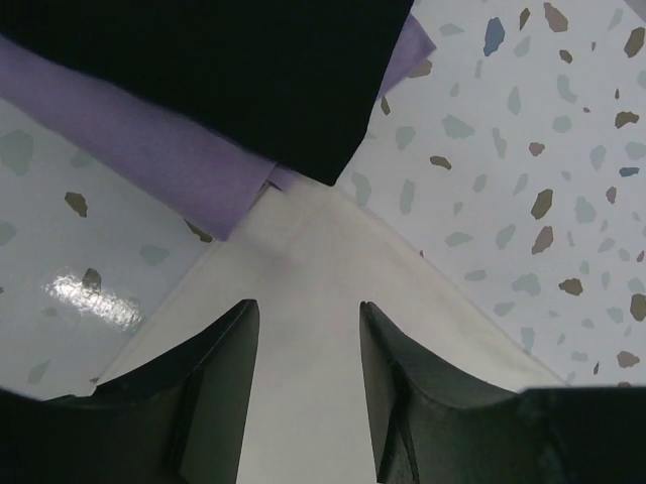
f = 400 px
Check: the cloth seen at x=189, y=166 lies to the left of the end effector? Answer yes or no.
Yes

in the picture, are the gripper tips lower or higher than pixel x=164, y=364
Higher

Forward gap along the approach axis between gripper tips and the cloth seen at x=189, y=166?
~56 millimeters

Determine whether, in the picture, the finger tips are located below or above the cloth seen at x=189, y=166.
Below

